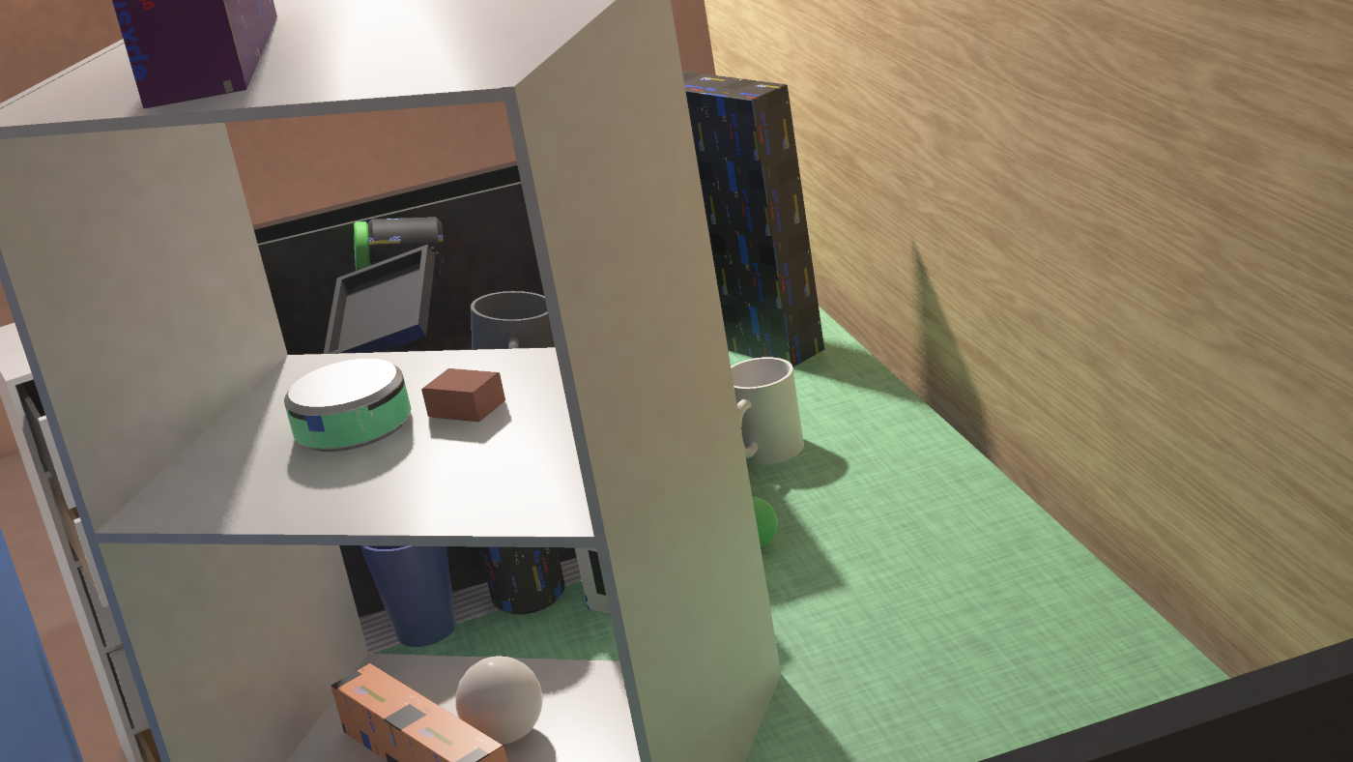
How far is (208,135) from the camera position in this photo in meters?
1.383

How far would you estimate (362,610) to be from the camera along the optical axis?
1669mm

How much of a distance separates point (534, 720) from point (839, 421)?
1.849ft

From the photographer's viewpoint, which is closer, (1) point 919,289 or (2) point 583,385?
(2) point 583,385

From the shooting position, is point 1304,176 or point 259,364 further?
point 259,364

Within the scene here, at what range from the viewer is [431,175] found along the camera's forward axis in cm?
482.7

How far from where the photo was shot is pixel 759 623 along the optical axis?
1427mm

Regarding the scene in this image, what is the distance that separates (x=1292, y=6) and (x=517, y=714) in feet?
2.425

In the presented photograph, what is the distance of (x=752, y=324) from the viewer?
202.3 cm

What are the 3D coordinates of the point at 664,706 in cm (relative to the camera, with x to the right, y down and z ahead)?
(-0.8, 21.2, 122.0)

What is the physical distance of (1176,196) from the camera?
1335mm

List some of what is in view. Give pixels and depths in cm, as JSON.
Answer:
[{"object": "jar", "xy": [396, 240], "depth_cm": 208.9}, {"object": "tray", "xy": [382, 305], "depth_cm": 201.6}]

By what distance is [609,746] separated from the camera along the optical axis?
1.418 metres

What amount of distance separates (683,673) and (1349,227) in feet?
1.677

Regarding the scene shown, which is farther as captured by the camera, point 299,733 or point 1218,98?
point 299,733

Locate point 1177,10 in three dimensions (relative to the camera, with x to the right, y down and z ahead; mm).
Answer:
(339, -250, 1265)

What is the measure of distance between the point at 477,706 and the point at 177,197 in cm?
43.5

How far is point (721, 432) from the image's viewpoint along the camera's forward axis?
134.7cm
